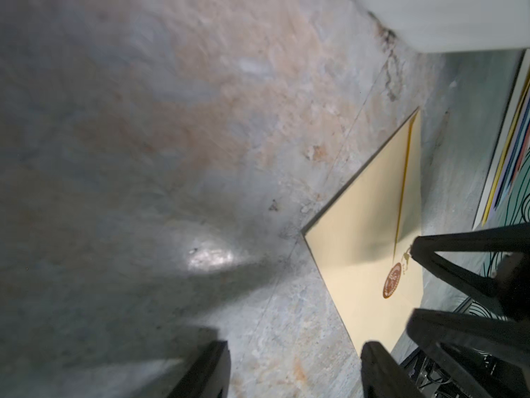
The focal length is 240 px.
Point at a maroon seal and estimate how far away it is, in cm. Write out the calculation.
Pixel: (395, 275)
Edge pixels: (386, 298), (398, 262)
Span in pixels = √((398 − 386)² + (298 − 262)²) = 38 px
Actual span ≈ 3.1 cm
Depth = focal length × actual span ÷ span in pixels = 240 × 3.1 ÷ 38 = 19.6 cm
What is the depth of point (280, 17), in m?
0.074
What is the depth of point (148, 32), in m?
0.055
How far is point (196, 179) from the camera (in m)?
0.072
